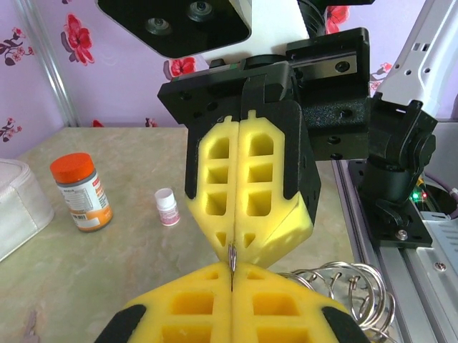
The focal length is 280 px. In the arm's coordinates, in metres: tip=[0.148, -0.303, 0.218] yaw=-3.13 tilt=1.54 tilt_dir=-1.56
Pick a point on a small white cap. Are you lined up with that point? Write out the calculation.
Small white cap: pixel (164, 196)
Going straight down, the gripper lands: below the image
Offset right in the image ≈ -0.110 m
Offset up in the image ≈ 0.252 m
Image right, in the arm's axes = (cos(yaw), sin(yaw)) = (cos(-3.13), sin(-3.13)) = (-1.000, -0.012)
Image up, in the arm's axes = (-sin(yaw), cos(yaw)) = (0.012, -1.000)
Move = offset right · image right + offset up · image up = -0.110 · (-1.000, -0.012) + 0.252 · (0.012, -1.000) = (0.113, -0.251) m
New position = tip + move = (0.148, -0.303) + (0.113, -0.251) = (0.261, -0.554) m
Distance to move = √(0.113² + (-0.251)²) = 0.275 m
Lined up (within 0.02 m)? 0.275 ≥ 0.02, so no
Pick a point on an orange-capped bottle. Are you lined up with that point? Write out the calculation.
Orange-capped bottle: pixel (74, 171)
Going straight down, the gripper lands: below the image
Offset right in the image ≈ -0.217 m
Offset up in the image ≈ 0.243 m
Image right, in the arm's axes = (cos(yaw), sin(yaw)) = (cos(-3.13), sin(-3.13)) = (-1.000, -0.012)
Image up, in the arm's axes = (-sin(yaw), cos(yaw)) = (0.012, -1.000)
Move = offset right · image right + offset up · image up = -0.217 · (-1.000, -0.012) + 0.243 · (0.012, -1.000) = (0.220, -0.240) m
New position = tip + move = (0.148, -0.303) + (0.220, -0.240) = (0.368, -0.543) m
Distance to move = √(0.220² + (-0.240)²) = 0.326 m
Lined up (within 0.02 m)? 0.326 ≥ 0.02, so no
